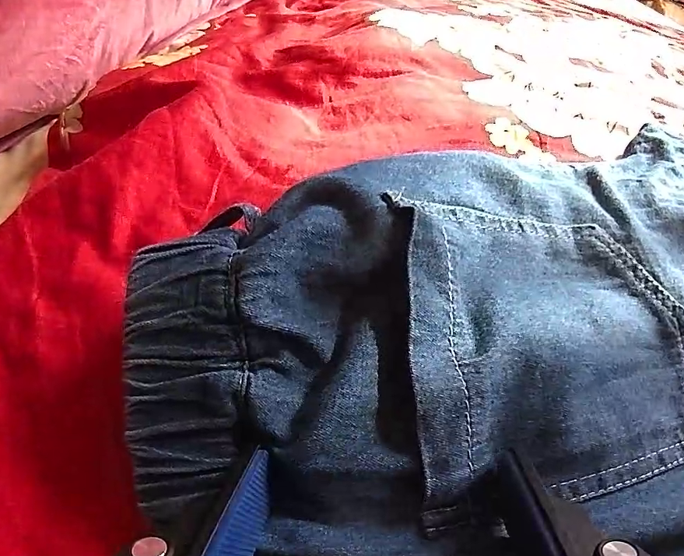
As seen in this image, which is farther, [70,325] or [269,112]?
[269,112]

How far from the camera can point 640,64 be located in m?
0.385

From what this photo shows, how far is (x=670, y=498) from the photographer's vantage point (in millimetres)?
105

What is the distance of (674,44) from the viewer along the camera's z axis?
0.508m

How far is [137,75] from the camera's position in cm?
28.6

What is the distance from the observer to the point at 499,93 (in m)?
0.293

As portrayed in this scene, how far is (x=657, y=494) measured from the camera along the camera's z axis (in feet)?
0.353

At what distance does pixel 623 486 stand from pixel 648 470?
0.011 metres

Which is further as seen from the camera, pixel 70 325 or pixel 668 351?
pixel 70 325

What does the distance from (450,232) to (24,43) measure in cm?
34.5

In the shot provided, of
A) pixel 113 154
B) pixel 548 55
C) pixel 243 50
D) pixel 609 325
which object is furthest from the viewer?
pixel 548 55

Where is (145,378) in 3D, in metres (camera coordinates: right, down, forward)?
(-0.049, 0.023, 0.110)

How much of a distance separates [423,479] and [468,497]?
1.2cm

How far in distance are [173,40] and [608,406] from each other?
0.510 metres

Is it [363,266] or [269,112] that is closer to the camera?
[363,266]

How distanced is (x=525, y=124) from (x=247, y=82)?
0.573 ft

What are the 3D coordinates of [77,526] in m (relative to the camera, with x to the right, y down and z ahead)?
(-0.087, 0.075, 0.121)

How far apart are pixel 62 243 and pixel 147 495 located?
0.137 metres

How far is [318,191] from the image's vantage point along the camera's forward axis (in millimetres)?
146

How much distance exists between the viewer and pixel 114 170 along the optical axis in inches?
7.97

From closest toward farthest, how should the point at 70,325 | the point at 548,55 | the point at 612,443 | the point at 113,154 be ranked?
1. the point at 612,443
2. the point at 70,325
3. the point at 113,154
4. the point at 548,55

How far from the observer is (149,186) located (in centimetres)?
20.8

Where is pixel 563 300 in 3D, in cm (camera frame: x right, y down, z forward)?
(7.2, 0.6, 14.5)
